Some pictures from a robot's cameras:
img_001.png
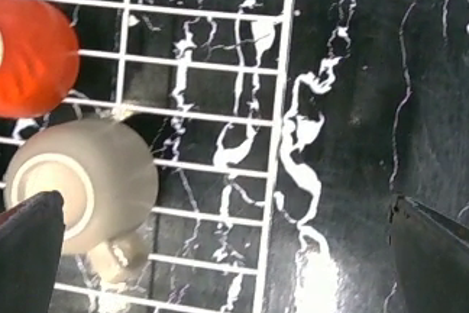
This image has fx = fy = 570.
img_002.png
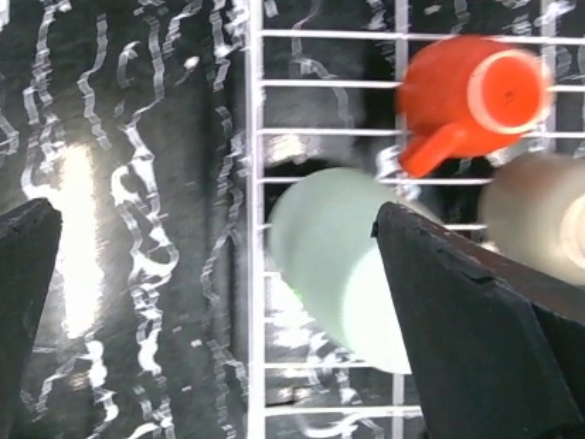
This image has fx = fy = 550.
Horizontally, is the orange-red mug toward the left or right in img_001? left
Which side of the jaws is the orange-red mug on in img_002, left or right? right
